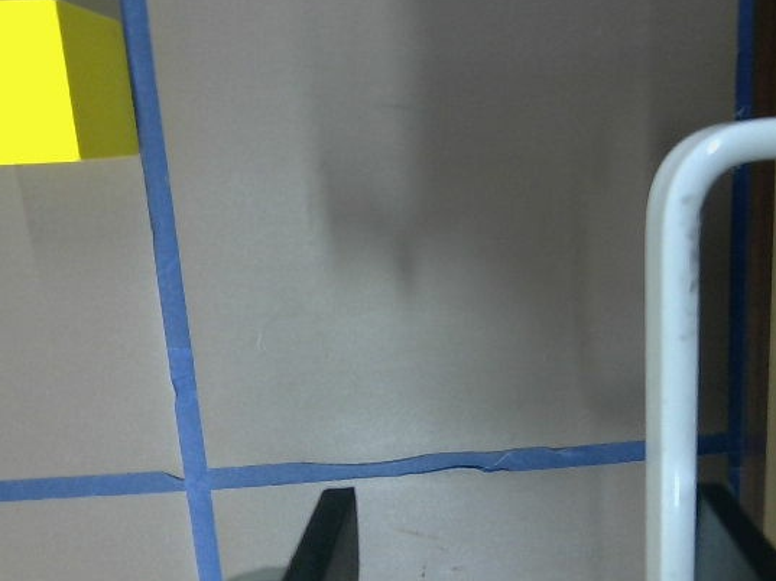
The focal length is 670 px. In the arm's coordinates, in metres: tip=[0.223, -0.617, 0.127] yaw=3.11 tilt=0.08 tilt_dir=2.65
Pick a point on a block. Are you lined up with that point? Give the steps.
Block: pixel (65, 91)
Going straight down, the gripper lands at: (475, 359)
Gap right in the picture ≈ -0.133 m
Gap up in the picture ≈ 0.109 m
Picture right, in the arm's axes = (cos(yaw), sin(yaw)) = (cos(3.11), sin(3.11)) = (-1.000, 0.032)
Picture up, in the arm's axes = (-sin(yaw), cos(yaw)) = (-0.032, -1.000)
Move = gap right × picture right + gap up × picture up = -0.133 × (-1.000, 0.032) + 0.109 × (-0.032, -1.000) = (0.130, -0.113) m
Target = tip + move = (0.223, -0.617) + (0.130, -0.113) = (0.353, -0.730) m
Length of the move = √(0.130² + (-0.113)²) = 0.172 m
Lined up (within 0.02 m)? 0.172 ≥ 0.02, so no
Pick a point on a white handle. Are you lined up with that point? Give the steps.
White handle: pixel (720, 146)
Going straight down, the gripper lands at: (475, 359)
Gap right in the picture ≈ 0.051 m
Gap up in the picture ≈ 0.086 m
Picture right, in the arm's axes = (cos(yaw), sin(yaw)) = (cos(3.11), sin(3.11)) = (-1.000, 0.032)
Picture up, in the arm's axes = (-sin(yaw), cos(yaw)) = (-0.032, -1.000)
Move = gap right × picture right + gap up × picture up = 0.051 × (-1.000, 0.032) + 0.086 × (-0.032, -1.000) = (-0.054, -0.084) m
Target = tip + move = (0.223, -0.617) + (-0.054, -0.084) = (0.169, -0.701) m
Length of the move = √((-0.054)² + (-0.084)²) = 0.100 m
Lined up (within 0.02 m)? 0.100 ≥ 0.02, so no
